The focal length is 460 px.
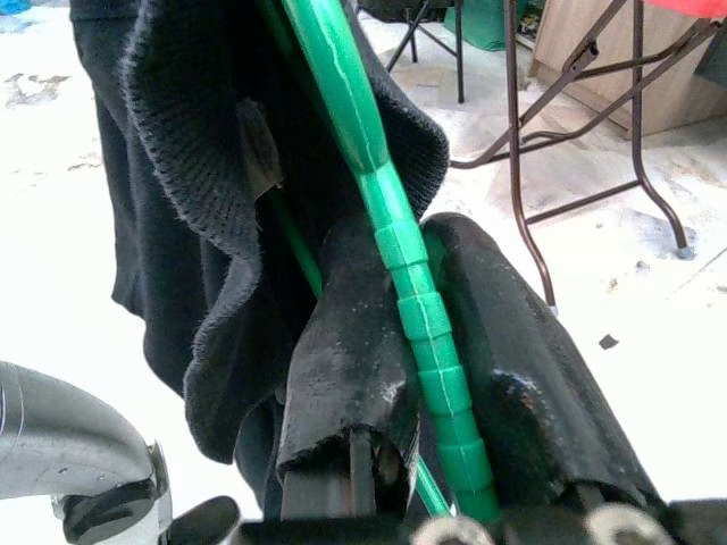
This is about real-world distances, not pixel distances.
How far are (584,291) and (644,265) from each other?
0.625 feet

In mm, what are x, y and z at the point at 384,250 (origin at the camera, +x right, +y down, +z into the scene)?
(2, -2, 63)

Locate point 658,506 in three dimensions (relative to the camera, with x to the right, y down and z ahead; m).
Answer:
(0.038, 0.032, 0.061)

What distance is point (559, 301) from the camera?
1020mm

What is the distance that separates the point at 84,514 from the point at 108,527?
2.4cm

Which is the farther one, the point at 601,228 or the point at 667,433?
the point at 601,228

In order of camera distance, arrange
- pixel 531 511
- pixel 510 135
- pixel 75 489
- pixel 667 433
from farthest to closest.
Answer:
pixel 510 135
pixel 667 433
pixel 75 489
pixel 531 511

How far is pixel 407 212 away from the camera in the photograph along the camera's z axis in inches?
2.52

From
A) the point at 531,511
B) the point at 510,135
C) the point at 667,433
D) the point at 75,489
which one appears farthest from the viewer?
the point at 510,135

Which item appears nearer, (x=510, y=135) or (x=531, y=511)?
(x=531, y=511)

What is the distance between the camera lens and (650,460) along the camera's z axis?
800mm

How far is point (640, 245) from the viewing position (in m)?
1.14

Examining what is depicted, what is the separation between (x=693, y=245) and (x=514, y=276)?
4.345 feet

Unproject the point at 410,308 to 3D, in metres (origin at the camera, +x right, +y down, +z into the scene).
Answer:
(0.006, 0.006, 0.061)

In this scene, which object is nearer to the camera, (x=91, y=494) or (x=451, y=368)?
(x=451, y=368)

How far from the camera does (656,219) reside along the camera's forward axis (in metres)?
1.21

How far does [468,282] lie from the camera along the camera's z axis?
67mm

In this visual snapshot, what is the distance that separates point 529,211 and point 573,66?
440mm

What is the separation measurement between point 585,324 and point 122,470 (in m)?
0.89

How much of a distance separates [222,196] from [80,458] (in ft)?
1.25

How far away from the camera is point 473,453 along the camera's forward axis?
0.06 m

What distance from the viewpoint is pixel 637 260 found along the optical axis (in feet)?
3.62

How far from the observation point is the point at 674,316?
993 mm
